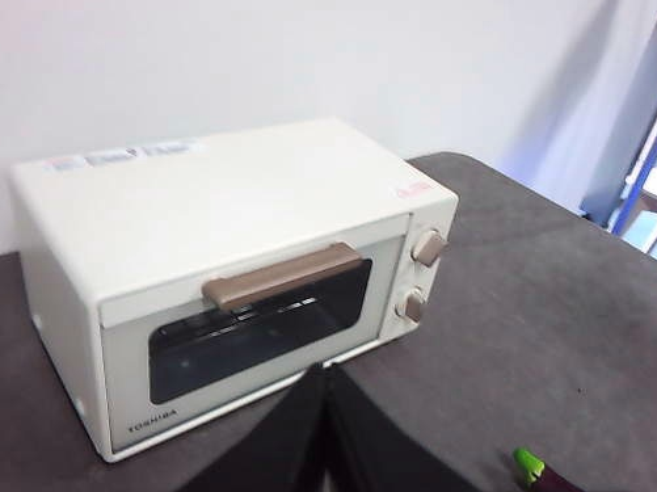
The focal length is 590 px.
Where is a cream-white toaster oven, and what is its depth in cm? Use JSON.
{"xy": [202, 268], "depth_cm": 43.5}
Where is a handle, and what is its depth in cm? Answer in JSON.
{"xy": [234, 291], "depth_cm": 43.6}
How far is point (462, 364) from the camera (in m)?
0.69
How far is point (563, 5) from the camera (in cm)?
118.7
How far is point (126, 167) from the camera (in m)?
0.54
